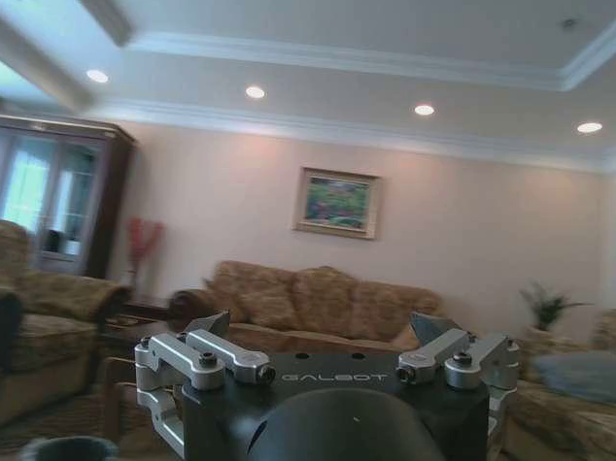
further back: the sofa seen at (307, 303) or the point at (435, 69): the sofa seen at (307, 303)
the point at (36, 306) depth value: 2.19 m
3D distance between the sofa seen at (307, 303) and the point at (112, 403): 1.95 m
